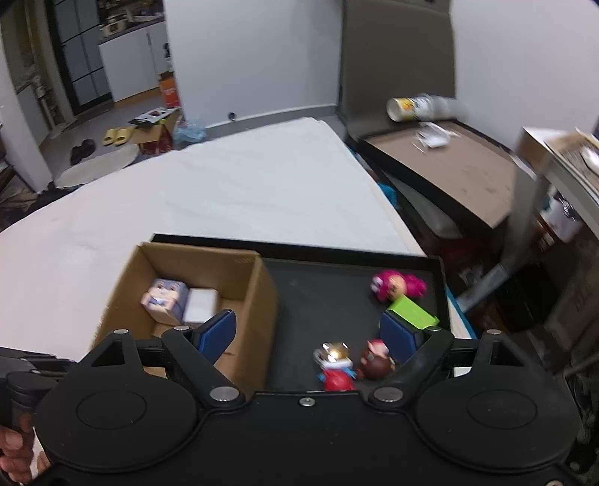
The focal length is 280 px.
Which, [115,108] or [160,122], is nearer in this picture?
[160,122]

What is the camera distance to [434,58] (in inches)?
25.18

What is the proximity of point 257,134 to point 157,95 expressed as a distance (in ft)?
7.124

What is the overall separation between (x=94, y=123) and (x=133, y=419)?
2.889 m

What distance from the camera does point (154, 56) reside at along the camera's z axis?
5.764 ft

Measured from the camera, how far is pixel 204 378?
0.061 m

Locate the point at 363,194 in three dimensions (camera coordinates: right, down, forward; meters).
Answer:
(0.094, -0.089, 0.464)

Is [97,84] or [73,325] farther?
[97,84]

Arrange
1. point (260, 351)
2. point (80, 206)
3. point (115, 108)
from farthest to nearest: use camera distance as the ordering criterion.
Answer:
point (115, 108) → point (80, 206) → point (260, 351)

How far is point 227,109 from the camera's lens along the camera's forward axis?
138.5 centimetres

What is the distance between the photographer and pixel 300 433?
46mm

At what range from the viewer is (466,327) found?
0.321 m

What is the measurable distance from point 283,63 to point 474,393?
63.43 inches

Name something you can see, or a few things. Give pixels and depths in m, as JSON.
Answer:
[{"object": "toy figures", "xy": [377, 365], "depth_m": 0.266}]

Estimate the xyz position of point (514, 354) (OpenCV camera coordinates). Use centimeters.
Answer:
(6.4, 3.4, 6.4)

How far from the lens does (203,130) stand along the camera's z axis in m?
1.312

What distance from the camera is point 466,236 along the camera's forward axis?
1.444 ft

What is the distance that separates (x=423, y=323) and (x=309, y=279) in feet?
0.509
